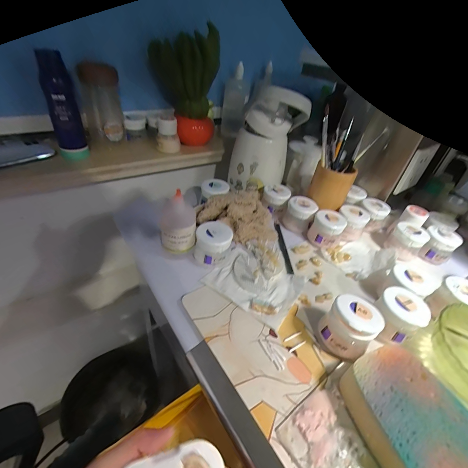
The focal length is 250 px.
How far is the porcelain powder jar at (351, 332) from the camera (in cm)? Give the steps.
Opposite edges: (368, 301), (330, 353)
Real size ≈ 7.1 cm
Size in pixels = √((368 − 330)² + (353 − 301)²) = 64 px
Depth = focal length × real size / size in pixels = 250 × 7.1 / 64 = 27.7 cm
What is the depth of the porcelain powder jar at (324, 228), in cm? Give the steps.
Opposite edges: (335, 211), (318, 247)
Real size ≈ 6.8 cm
Size in pixels = √((335 − 318)² + (247 − 211)²) = 40 px
Depth = focal length × real size / size in pixels = 250 × 6.8 / 40 = 42.5 cm
